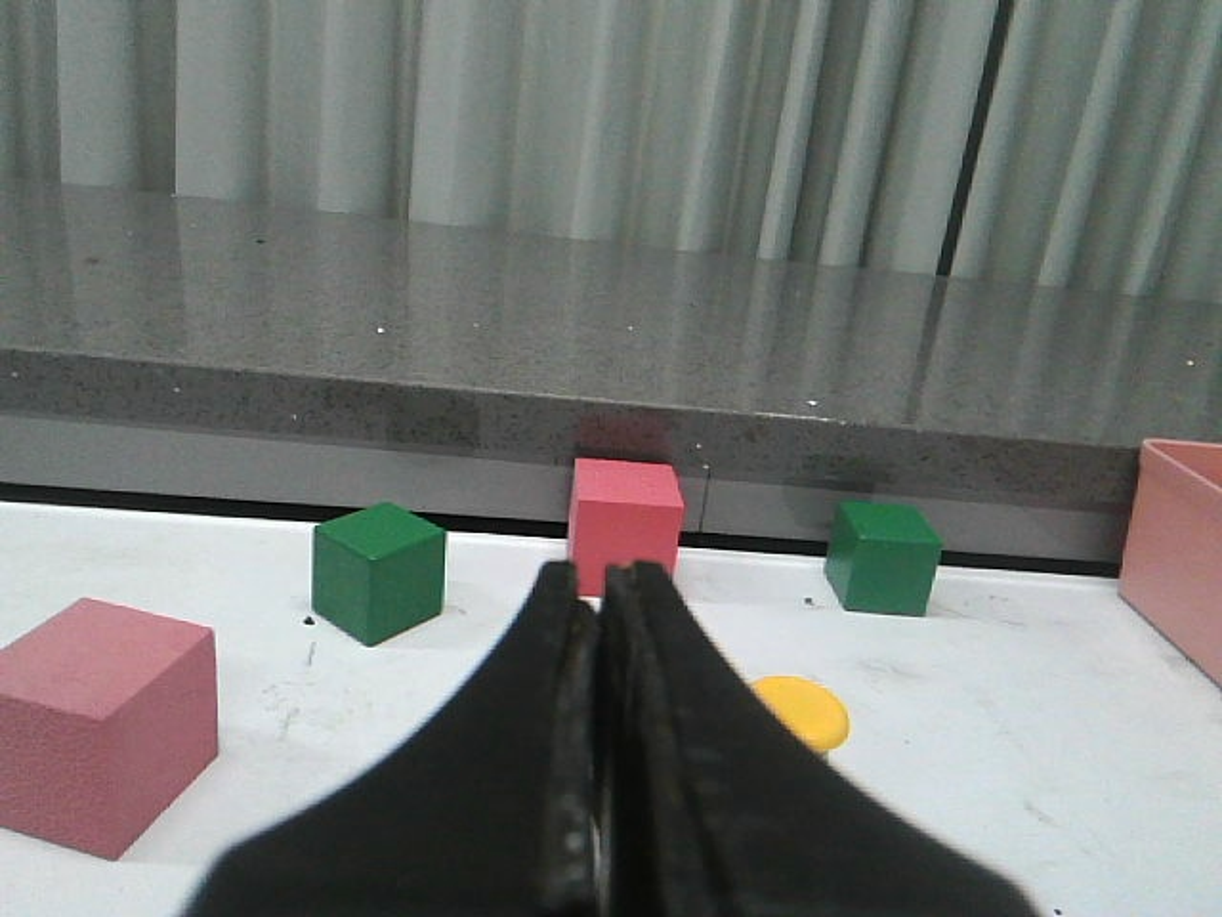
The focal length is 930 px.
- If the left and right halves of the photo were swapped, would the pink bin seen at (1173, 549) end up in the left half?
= yes
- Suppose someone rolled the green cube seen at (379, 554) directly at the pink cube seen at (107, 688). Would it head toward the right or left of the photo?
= left
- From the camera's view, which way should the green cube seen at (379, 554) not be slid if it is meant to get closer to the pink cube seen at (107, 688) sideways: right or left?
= right
